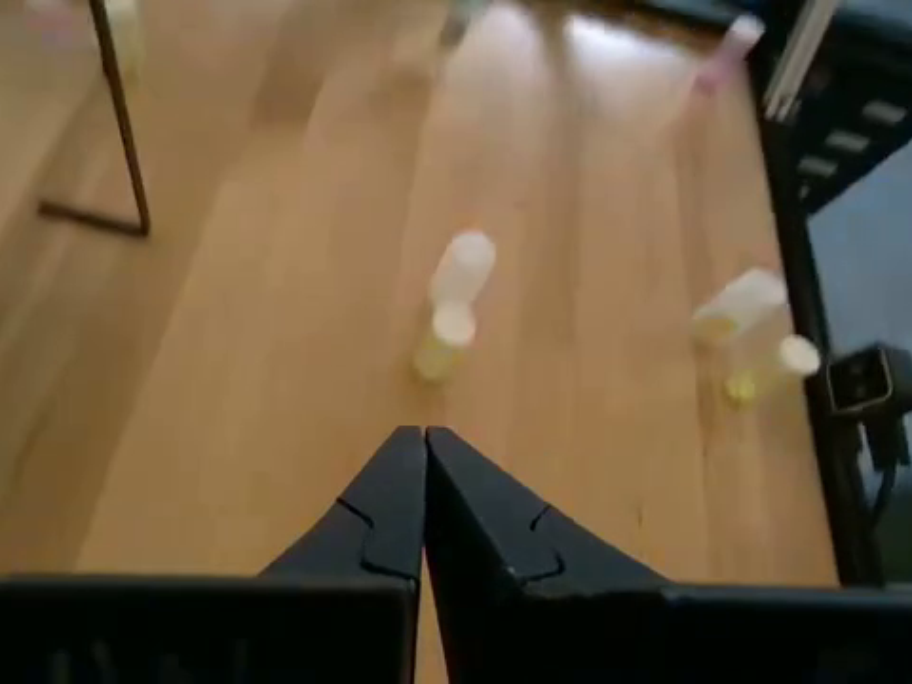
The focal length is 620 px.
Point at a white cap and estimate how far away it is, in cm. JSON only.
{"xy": [798, 352], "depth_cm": 41.0}
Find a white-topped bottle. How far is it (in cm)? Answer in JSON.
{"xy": [468, 259], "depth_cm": 39.5}
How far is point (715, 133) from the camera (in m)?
0.603
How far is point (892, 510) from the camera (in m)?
0.439
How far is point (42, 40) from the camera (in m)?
0.302
